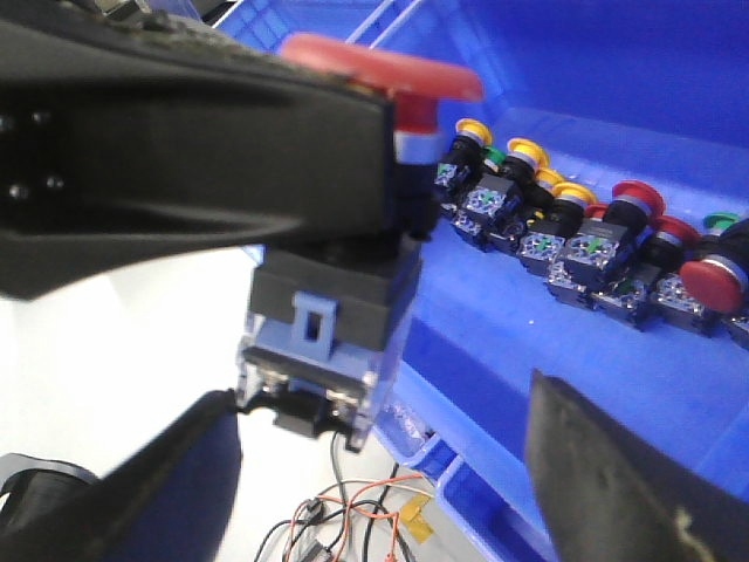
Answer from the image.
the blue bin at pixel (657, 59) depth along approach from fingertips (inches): 14.3
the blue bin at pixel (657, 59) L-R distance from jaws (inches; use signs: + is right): +8.2
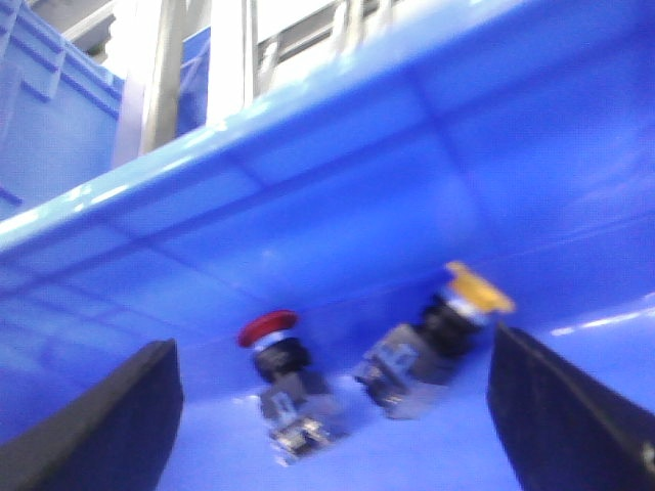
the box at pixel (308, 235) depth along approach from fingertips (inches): 5.0
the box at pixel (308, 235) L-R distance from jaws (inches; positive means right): -0.5
